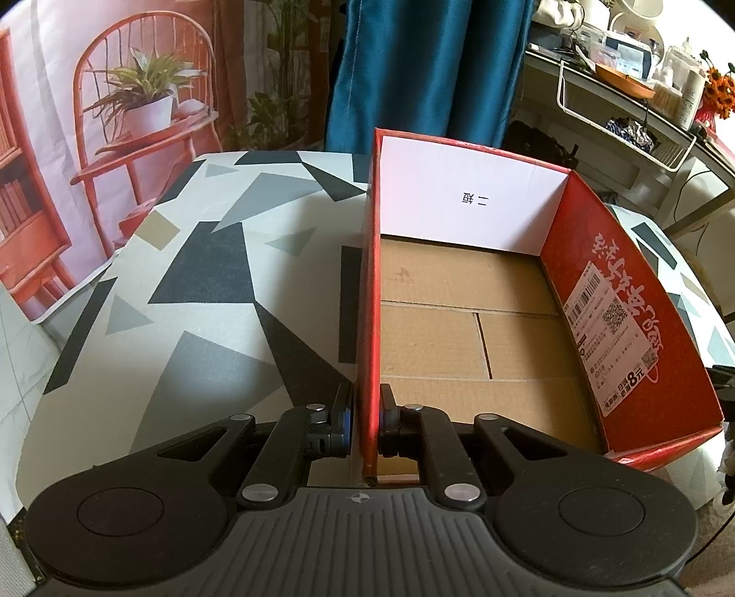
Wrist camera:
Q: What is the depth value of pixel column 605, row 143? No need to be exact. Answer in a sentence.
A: That's 37in.
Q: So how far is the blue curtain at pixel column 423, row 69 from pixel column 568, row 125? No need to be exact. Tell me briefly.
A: Looks like 36in.
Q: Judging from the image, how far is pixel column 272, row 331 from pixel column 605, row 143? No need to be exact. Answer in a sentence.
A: It comes to 52in.
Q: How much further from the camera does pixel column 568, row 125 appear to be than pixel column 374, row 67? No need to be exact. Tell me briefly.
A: Roughly 21in.
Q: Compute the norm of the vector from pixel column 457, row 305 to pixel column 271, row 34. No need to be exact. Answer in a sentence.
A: They're about 41in apart.
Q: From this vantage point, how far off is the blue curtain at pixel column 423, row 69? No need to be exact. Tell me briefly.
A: 17in from the camera.
